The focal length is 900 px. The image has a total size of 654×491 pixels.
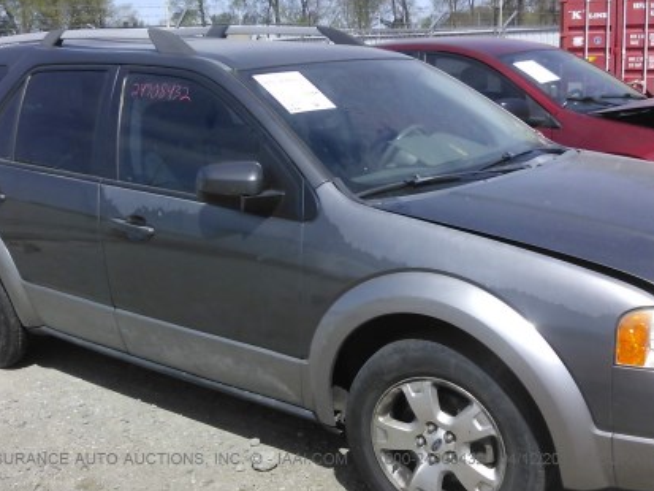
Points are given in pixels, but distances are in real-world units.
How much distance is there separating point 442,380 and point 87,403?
234 cm

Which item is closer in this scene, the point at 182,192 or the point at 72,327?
the point at 182,192

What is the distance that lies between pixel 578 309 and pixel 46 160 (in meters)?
2.80

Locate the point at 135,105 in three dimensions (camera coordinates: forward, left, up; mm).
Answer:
(4065, 850, 623)

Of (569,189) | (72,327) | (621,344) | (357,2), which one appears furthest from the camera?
(357,2)

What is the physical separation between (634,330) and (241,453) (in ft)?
6.62

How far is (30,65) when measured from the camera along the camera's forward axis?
4.71m

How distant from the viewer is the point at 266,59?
3.97 meters

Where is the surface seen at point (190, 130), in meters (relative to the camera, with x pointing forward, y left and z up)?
(3.86, 0.58, 0.49)

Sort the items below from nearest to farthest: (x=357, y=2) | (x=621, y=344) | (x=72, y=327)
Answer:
1. (x=621, y=344)
2. (x=72, y=327)
3. (x=357, y=2)

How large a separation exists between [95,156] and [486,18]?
5952 centimetres

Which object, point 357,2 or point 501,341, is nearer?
point 501,341

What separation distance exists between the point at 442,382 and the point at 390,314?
0.99 ft

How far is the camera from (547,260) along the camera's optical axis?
9.42 ft

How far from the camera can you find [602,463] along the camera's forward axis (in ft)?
9.33

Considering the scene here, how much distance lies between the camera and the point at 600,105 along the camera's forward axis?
6357mm

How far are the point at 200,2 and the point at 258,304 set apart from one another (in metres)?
22.7

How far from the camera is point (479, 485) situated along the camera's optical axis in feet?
10.2

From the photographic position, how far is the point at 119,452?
4.16m

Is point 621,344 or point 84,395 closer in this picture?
point 621,344

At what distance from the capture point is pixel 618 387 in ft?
8.95

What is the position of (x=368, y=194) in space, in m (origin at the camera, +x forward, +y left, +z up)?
(3.40, -0.16, 0.19)

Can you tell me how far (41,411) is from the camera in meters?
4.67
